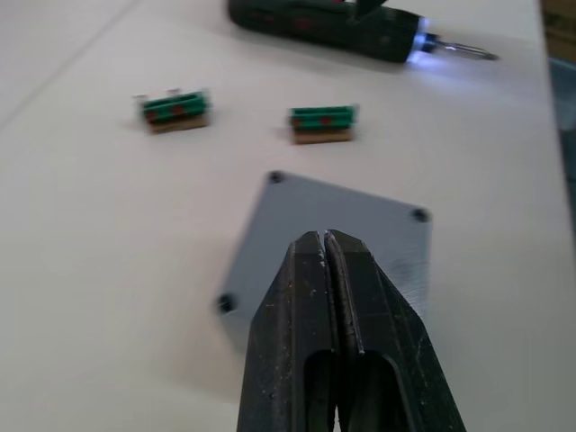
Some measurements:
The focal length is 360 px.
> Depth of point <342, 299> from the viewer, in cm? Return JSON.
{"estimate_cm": 6.7}
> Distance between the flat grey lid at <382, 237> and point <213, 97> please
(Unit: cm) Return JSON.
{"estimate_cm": 19.2}
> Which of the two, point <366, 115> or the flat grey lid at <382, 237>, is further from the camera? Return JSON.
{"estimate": "point <366, 115>"}
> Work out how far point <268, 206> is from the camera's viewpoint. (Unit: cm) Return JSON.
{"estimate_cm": 15.6}
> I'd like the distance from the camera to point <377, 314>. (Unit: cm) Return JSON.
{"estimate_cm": 6.3}
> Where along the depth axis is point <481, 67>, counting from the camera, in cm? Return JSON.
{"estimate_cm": 31.6}
